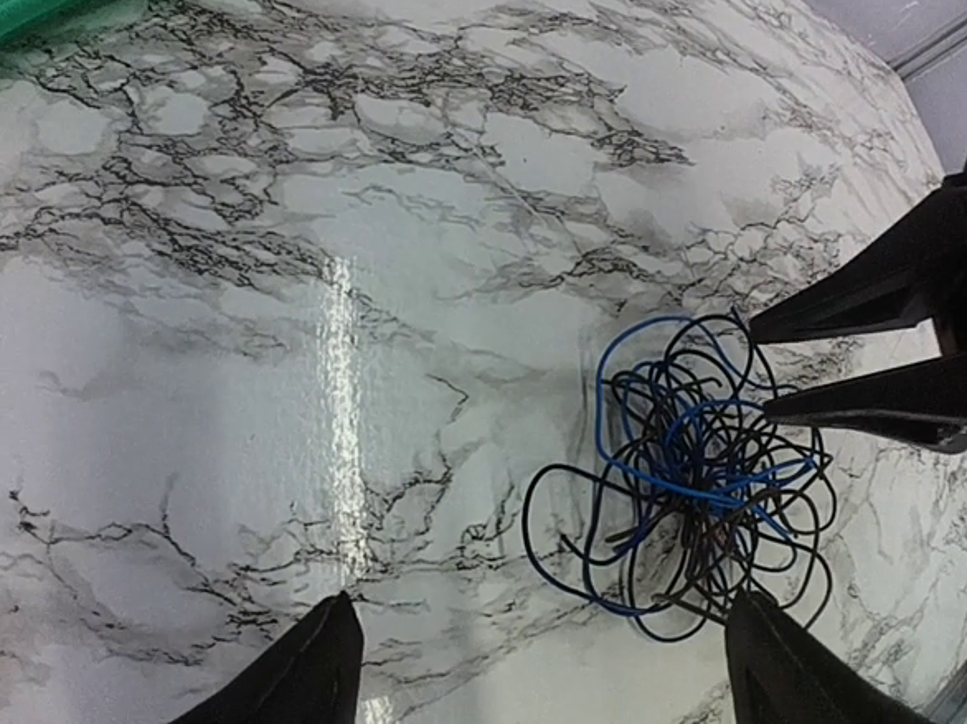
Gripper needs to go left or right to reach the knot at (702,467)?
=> Right
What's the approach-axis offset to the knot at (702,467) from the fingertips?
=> 11.4cm
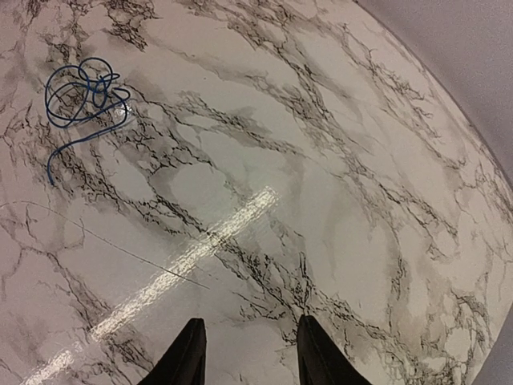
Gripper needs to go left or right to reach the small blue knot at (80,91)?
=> Left
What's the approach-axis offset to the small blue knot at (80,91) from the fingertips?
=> 18.8cm
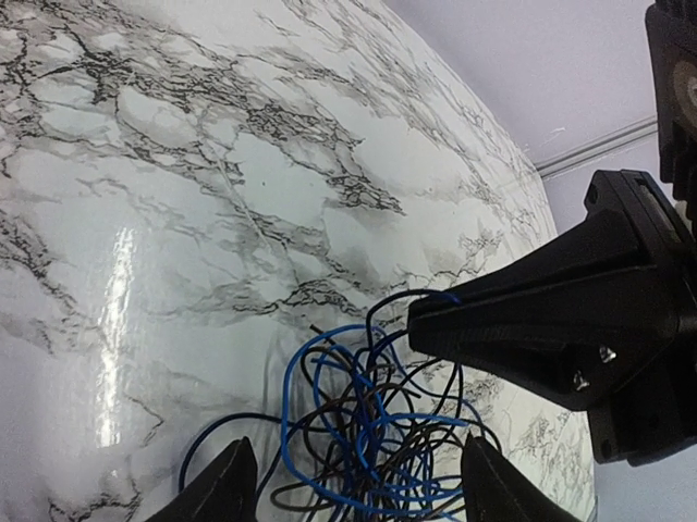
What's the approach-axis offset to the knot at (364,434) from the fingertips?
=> 3.5cm
